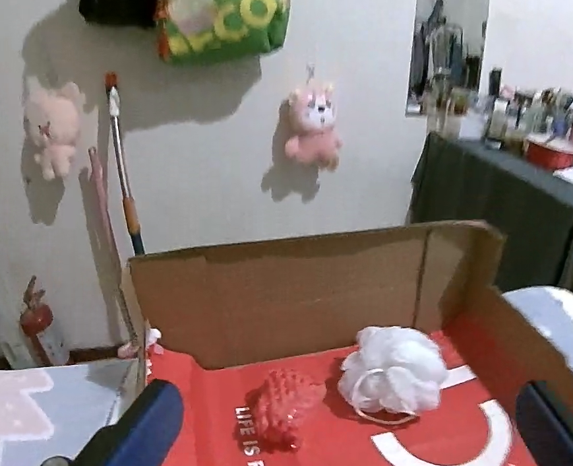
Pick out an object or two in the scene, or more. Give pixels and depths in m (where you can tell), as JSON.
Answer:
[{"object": "white mesh bath puff", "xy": [392, 378]}, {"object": "red foam-net ball", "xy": [286, 404]}, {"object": "open cardboard box", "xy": [308, 294], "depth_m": 0.383}, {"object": "green bag", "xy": [229, 0], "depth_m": 0.825}, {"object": "dark cluttered table", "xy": [558, 199], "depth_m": 0.772}]

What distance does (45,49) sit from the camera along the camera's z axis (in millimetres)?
917

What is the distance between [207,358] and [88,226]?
977 mm

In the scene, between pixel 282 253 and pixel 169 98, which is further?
pixel 169 98

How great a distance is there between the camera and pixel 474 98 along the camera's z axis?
124.7 cm

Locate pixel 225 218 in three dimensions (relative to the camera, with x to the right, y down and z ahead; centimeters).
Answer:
(-19.7, -4.8, 128.6)

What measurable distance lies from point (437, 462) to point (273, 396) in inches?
5.94

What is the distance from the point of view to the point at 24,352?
129.7 centimetres

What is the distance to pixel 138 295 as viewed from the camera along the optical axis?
13.49 inches

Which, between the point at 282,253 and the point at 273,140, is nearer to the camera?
the point at 282,253

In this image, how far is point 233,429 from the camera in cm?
32.9

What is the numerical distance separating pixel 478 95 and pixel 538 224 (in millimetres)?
639

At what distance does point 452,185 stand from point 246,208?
65.4 centimetres

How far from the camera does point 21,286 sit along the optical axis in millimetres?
1195

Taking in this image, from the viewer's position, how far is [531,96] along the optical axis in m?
1.031

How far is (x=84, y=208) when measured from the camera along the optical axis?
3.787 feet

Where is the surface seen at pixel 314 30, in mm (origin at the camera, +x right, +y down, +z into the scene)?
(63, -594, 1083)

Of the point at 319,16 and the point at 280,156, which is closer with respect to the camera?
the point at 319,16
